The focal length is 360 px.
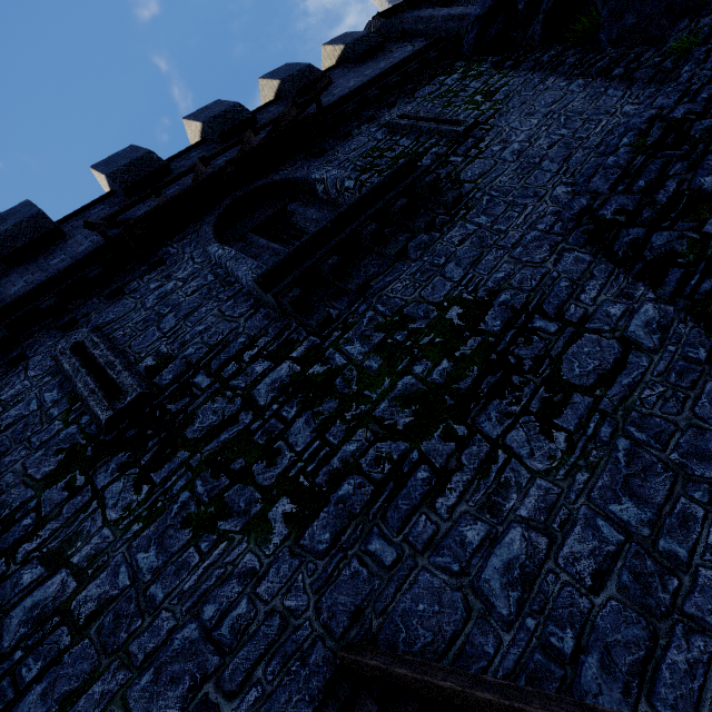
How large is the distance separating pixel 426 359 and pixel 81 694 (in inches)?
193

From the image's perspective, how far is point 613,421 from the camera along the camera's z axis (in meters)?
3.88

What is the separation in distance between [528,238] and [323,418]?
4.47m

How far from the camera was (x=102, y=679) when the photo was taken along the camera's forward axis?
335cm

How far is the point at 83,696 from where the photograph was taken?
10.8ft

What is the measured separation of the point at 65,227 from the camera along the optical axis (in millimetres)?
8680

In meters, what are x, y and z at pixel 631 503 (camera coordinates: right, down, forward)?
(2.62, 1.40, 3.39)

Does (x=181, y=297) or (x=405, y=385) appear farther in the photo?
(x=181, y=297)

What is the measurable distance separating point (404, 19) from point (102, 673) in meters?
21.7

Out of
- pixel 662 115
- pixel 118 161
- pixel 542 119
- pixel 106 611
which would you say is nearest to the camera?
pixel 106 611

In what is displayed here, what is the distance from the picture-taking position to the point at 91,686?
333cm

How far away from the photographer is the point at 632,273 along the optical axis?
16.4 ft

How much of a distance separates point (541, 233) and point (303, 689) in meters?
6.67

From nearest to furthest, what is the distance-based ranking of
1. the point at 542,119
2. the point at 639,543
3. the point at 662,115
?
1. the point at 639,543
2. the point at 662,115
3. the point at 542,119

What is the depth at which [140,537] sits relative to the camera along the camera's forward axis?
409 cm

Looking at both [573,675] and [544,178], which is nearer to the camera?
[573,675]

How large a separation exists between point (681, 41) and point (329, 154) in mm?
8628

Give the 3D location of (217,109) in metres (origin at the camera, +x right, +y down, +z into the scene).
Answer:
(-4.02, -7.15, 10.33)

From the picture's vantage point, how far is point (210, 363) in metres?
5.55

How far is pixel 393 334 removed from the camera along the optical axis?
205 inches

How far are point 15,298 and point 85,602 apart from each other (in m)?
6.22

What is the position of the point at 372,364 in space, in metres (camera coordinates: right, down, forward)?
(0.22, 0.12, 4.95)

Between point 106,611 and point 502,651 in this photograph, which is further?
point 106,611
